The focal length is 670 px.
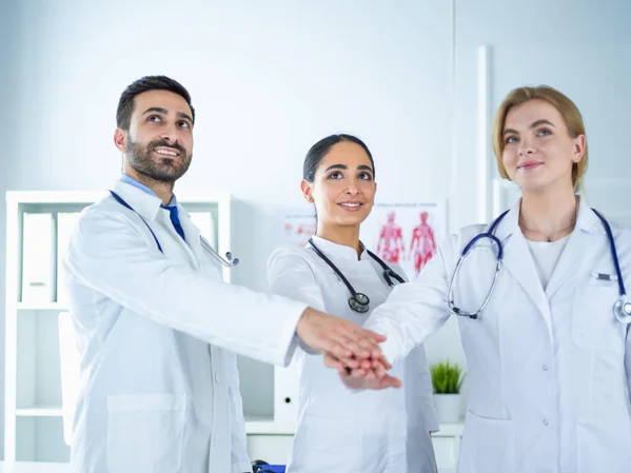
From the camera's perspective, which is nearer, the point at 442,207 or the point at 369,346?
the point at 369,346

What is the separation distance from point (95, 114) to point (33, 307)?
1.14 meters

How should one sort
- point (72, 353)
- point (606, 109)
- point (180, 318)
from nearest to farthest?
point (180, 318), point (72, 353), point (606, 109)

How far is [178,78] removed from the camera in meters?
3.71

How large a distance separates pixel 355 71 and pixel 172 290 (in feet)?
8.22

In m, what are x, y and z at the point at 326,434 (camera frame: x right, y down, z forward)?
(0.03, 0.50, 1.67)

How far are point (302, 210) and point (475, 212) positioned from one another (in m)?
0.92

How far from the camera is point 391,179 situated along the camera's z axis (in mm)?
3598

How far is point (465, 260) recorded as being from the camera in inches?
65.6

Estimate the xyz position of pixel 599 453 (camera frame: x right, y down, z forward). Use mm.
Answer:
(611, 466, 1435)

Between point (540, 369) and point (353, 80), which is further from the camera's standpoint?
point (353, 80)

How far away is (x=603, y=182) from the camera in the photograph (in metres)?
3.41

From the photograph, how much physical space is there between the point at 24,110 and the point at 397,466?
3.01m

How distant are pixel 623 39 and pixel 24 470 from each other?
337cm

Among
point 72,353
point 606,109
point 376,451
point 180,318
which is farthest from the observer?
point 606,109

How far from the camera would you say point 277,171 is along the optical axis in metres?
3.63

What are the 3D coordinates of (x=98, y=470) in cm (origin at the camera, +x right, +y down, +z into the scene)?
(-49, 53, 152)

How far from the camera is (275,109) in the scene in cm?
366

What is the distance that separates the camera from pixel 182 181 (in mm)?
3658

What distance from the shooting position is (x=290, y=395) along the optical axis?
3.20m

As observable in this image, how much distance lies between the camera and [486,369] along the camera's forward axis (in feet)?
5.17

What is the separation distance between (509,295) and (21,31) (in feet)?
10.8
